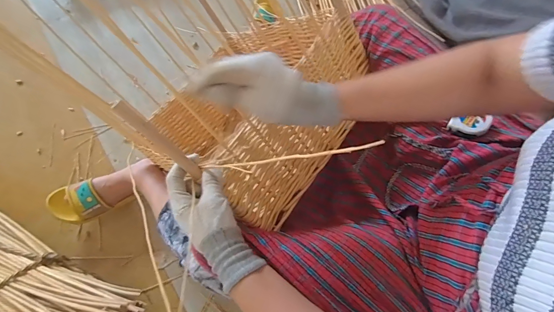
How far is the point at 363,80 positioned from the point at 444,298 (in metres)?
0.281

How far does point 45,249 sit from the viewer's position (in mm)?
693

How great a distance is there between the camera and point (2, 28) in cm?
82.7

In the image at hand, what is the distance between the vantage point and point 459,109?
0.370m

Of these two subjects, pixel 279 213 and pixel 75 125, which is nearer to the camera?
pixel 279 213

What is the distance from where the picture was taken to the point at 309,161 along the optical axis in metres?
0.549

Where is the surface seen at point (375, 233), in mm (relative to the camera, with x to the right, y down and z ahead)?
(150, 118, 468)

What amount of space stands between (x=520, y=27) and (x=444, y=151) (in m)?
0.657

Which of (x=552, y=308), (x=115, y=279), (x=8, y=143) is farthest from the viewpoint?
(x=8, y=143)

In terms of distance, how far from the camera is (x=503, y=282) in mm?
236

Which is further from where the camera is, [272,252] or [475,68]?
[272,252]

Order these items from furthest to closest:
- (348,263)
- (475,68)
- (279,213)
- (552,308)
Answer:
(279,213) → (348,263) → (475,68) → (552,308)

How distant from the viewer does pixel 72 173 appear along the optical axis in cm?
82.0

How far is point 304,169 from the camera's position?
0.545m

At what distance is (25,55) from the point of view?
84.2cm

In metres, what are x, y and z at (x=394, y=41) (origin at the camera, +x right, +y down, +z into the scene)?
(0.208, -0.201, 0.542)

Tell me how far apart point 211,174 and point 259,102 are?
11.7 cm

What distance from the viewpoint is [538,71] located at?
0.293 m

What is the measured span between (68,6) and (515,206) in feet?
4.113

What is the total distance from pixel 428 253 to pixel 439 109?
0.616 feet

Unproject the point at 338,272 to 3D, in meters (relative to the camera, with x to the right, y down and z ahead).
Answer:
(0.085, 0.160, 0.421)

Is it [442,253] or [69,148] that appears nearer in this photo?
[442,253]

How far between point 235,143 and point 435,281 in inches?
12.64
